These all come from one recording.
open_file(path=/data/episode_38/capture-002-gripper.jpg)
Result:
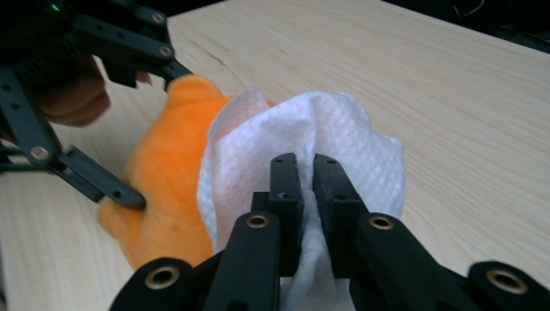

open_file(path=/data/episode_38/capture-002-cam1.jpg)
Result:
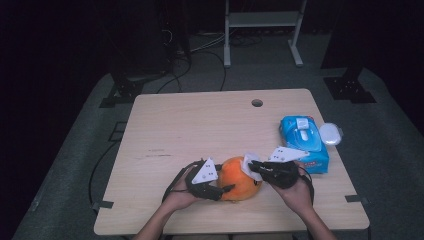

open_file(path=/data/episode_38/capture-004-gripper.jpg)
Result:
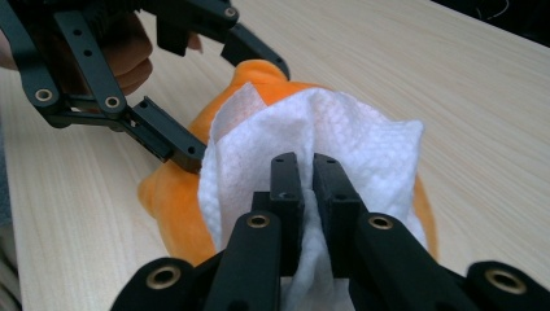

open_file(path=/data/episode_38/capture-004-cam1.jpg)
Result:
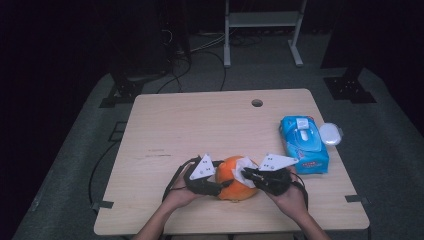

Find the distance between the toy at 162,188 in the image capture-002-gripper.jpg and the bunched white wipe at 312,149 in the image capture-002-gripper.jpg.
Close to 73mm.
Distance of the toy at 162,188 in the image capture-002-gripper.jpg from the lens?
Its depth is about 133mm.
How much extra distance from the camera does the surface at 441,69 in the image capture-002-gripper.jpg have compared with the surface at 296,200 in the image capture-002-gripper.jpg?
The surface at 441,69 in the image capture-002-gripper.jpg is 277mm farther back.
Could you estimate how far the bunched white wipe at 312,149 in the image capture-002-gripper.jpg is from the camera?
Roughly 112mm from the viewpoint.
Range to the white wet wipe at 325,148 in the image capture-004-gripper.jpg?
124mm from the camera.
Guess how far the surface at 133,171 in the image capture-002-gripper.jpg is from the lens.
About 139mm.
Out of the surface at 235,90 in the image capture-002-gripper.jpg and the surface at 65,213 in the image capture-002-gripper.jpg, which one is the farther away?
The surface at 235,90 in the image capture-002-gripper.jpg is more distant.
